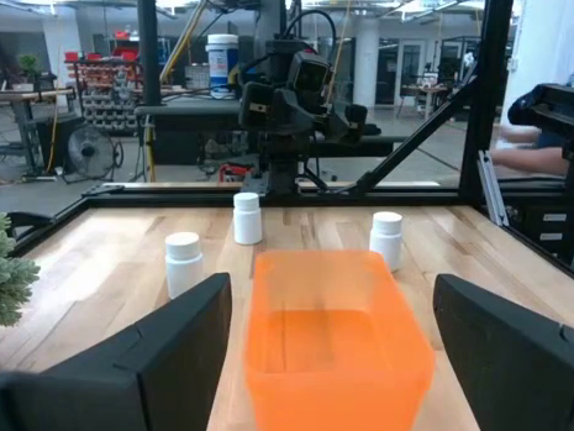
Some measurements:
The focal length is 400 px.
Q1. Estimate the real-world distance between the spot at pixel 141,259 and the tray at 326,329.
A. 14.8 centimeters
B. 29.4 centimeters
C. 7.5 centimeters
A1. B

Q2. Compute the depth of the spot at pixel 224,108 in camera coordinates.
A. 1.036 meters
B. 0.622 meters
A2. A

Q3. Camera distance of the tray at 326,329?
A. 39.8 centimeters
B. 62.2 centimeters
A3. A

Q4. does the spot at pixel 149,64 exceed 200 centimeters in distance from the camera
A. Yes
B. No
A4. B

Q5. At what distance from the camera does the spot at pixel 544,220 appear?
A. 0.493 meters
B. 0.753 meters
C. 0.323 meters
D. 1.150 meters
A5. B

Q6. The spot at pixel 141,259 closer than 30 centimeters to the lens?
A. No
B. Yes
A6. A

